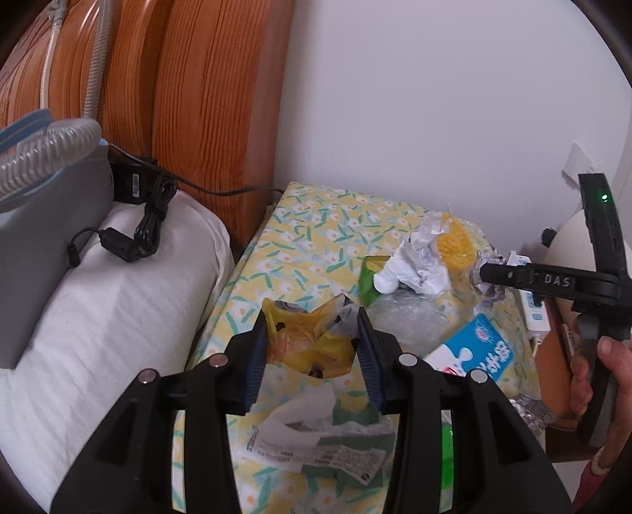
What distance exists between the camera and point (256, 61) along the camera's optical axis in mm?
192

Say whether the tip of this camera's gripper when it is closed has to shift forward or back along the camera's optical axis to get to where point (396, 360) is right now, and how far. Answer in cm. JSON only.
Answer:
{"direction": "back", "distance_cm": 5.4}

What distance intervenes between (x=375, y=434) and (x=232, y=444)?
101 mm

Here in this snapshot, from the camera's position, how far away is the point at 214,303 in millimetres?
241

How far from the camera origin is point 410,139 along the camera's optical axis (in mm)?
362

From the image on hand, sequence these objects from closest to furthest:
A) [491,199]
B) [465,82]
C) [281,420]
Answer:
[281,420], [465,82], [491,199]

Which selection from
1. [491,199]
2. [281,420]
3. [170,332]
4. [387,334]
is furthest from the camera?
[491,199]

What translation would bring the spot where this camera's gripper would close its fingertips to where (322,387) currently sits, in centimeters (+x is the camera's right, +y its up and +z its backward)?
(0.8, -5.0, -1.4)

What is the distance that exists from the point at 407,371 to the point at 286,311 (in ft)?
0.202

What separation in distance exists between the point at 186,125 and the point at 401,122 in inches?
12.99

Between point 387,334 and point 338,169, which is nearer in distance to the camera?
point 387,334

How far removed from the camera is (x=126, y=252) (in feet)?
0.530

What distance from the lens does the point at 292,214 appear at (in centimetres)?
33.2

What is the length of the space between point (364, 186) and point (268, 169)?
178 mm

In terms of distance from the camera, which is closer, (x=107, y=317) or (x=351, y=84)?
(x=107, y=317)

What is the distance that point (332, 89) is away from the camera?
323 mm

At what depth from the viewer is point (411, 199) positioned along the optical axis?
0.433m

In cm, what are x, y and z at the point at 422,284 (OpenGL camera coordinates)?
(9.8, -2.4, -19.9)

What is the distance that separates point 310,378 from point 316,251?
152 mm

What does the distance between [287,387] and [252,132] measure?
264 millimetres

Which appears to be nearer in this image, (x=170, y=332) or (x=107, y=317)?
(x=107, y=317)

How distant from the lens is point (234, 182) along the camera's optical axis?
0.883 feet

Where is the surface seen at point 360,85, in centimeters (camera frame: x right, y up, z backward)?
(7.8, 27.5, -31.3)

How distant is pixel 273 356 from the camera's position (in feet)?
0.353

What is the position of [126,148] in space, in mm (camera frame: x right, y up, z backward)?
(-234, 138, -218)

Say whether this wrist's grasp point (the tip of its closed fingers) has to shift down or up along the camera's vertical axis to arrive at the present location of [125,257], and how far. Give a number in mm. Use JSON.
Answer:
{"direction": "up", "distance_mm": 35}

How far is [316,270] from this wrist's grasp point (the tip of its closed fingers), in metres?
0.138
